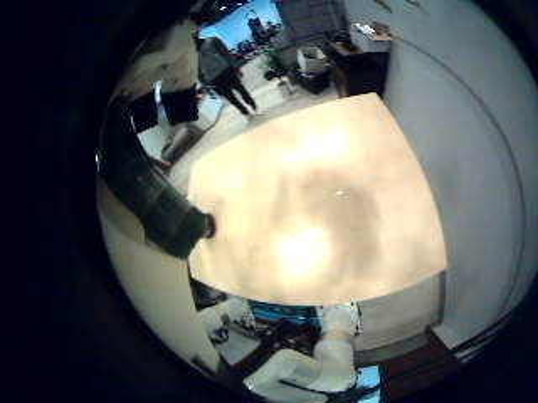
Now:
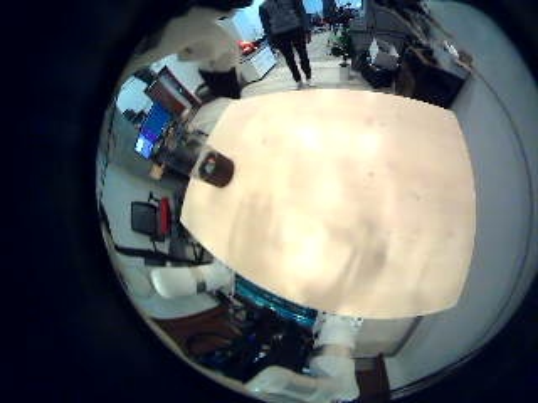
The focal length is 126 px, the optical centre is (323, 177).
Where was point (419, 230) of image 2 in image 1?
[363, 215]
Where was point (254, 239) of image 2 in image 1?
[248, 266]
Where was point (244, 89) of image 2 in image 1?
[203, 139]
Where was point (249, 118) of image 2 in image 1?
[212, 174]
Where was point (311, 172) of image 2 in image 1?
[266, 202]
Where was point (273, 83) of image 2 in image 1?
[226, 123]
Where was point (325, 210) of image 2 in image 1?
[284, 227]
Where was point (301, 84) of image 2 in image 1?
[251, 117]
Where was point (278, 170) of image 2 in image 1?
[244, 209]
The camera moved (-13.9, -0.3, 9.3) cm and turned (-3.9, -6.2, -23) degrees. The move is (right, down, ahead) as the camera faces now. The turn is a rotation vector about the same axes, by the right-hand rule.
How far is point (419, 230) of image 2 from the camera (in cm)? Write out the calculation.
Match in image 1: (363, 215)
Lens distortion: too large to triangulate
Depth ≈ 25.8 cm
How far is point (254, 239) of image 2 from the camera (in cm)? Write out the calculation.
Match in image 1: (248, 266)
Lens distortion: too large to triangulate
Depth ≈ 32.0 cm
